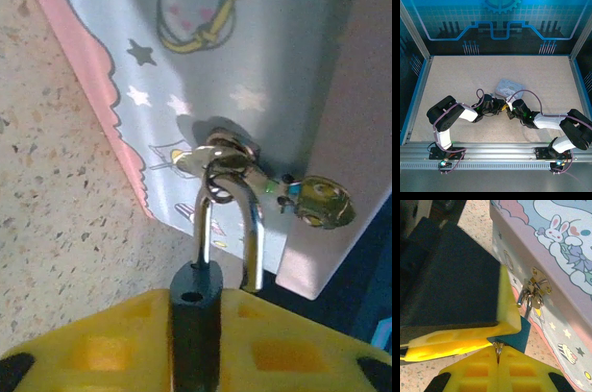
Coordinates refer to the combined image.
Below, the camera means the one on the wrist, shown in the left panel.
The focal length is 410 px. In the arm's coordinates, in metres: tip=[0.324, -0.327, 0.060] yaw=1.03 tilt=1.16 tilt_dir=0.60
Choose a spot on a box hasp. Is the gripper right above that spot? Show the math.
Box hasp: pixel (231, 145)
Going straight down, the gripper lands at: (33, 233)
Offset right in the picture ~ 0.026 m
Offset up in the picture ~ 0.030 m
Picture right, in the arm's axes = (cos(yaw), sin(yaw)) = (cos(1.03), sin(1.03)) = (0.515, 0.857)
Picture up, in the arm's axes = (-sin(yaw), cos(yaw)) = (-0.857, 0.515)
Move = offset right * picture right + offset up * picture up = 0.026 * (0.515, 0.857) + 0.030 * (-0.857, 0.515) = (-0.012, 0.038) m
Goal = tip + move = (0.324, -0.327) + (-0.012, 0.038) = (0.312, -0.289) m
Distance to move = sqrt((-0.012)**2 + 0.038**2) = 0.040 m
Lined up (within 0.02 m)? 0.040 >= 0.02, so no
